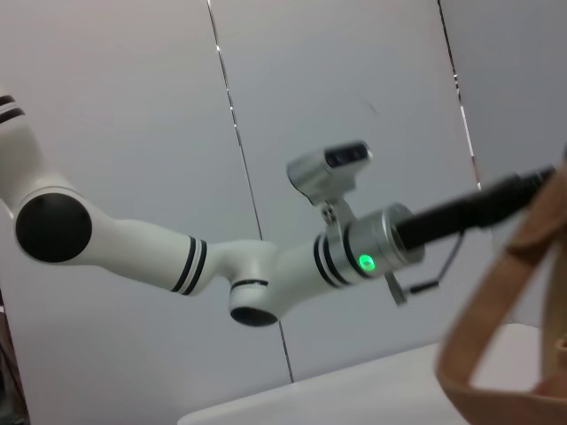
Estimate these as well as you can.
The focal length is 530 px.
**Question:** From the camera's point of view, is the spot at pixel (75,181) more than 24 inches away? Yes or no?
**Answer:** yes

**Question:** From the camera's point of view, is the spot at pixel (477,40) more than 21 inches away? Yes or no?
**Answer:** yes

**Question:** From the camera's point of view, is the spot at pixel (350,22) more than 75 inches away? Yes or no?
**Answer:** no

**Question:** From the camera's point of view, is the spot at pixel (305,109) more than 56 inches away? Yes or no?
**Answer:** no

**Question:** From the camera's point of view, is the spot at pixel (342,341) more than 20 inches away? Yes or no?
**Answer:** yes

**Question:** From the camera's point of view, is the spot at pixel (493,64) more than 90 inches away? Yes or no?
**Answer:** no

